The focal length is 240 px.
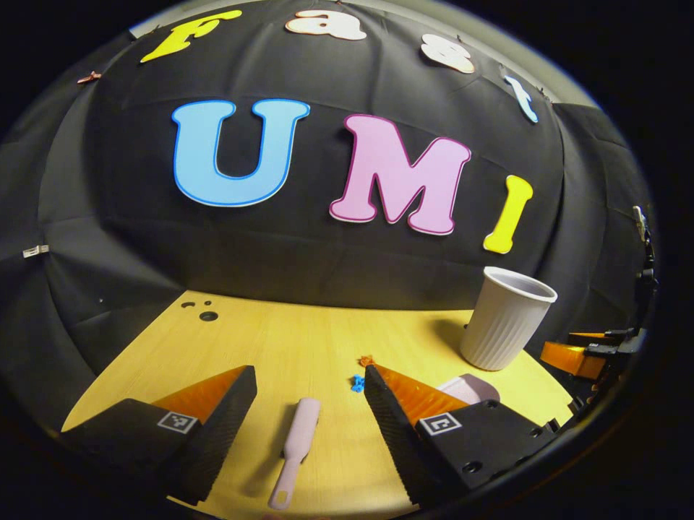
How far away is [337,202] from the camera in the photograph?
0.520 meters

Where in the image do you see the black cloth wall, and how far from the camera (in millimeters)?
(293, 253), 566 millimeters

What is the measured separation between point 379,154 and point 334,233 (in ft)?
0.806

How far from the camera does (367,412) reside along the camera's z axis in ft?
1.086

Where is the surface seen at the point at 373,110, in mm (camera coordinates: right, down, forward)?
(81, -402, 440)

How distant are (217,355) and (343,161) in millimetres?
557

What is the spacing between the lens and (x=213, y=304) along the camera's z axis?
57.5cm

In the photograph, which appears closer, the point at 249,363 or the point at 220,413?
the point at 220,413

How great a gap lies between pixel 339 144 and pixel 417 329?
60.4 cm

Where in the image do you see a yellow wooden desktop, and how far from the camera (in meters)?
(279,347), 0.471 meters

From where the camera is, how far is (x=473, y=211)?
0.596 meters

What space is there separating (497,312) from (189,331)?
28.98 inches

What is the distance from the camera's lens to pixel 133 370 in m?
0.247

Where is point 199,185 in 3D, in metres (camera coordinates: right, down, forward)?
(-0.330, -0.200, 0.428)

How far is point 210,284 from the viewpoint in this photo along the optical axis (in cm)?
56.1

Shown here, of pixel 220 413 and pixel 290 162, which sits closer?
pixel 220 413

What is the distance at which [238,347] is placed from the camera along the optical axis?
1.422 feet

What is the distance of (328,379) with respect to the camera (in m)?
0.403

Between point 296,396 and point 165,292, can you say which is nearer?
point 296,396
